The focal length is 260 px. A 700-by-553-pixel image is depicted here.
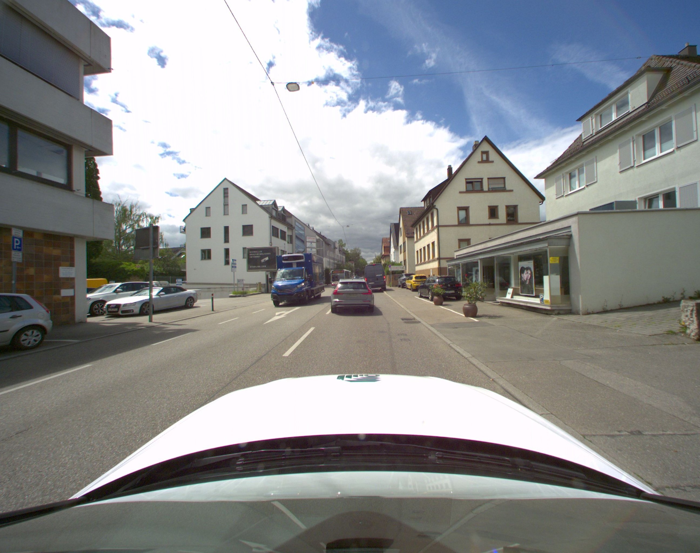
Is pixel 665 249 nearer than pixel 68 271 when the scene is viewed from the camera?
Yes

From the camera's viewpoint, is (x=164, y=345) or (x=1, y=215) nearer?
(x=164, y=345)

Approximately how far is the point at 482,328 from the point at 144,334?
9863 mm

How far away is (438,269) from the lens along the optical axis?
23.3m

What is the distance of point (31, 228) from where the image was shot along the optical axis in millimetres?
9018

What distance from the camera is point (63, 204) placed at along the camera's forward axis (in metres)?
9.60

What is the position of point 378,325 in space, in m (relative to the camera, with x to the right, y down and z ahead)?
(0.75, 1.57, 8.23)

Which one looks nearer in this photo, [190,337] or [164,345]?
[164,345]

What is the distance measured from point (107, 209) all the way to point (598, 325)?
1764 centimetres

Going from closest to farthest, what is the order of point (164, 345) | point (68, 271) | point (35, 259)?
point (164, 345) → point (35, 259) → point (68, 271)

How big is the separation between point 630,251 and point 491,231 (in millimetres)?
16036

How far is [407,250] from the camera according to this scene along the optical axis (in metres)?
39.3

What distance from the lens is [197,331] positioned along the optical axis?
811 cm

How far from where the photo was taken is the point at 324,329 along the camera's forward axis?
781cm

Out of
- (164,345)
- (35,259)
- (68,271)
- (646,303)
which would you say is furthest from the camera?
(68,271)

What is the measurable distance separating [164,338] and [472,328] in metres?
8.51

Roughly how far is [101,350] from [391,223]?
5711cm

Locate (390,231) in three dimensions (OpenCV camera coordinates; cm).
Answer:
(825, -992, 6121)

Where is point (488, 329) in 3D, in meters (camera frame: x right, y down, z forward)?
(3.54, 1.43, 6.96)

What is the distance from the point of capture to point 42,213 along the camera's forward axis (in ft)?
29.6

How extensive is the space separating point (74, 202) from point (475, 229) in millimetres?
25209

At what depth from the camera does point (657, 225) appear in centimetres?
792

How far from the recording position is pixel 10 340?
242 inches
